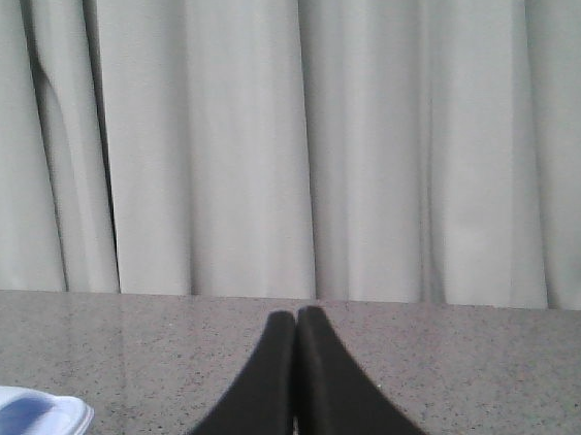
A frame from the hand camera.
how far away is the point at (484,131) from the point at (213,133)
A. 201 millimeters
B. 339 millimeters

B. 339 millimeters

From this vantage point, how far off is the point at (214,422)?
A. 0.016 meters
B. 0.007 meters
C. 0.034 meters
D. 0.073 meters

D. 0.073 meters

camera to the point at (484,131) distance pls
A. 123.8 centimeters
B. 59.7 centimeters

B. 59.7 centimeters

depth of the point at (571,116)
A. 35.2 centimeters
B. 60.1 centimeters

B. 60.1 centimeters

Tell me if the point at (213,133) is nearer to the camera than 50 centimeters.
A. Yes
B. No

B. No

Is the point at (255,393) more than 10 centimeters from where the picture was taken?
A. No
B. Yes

A. No

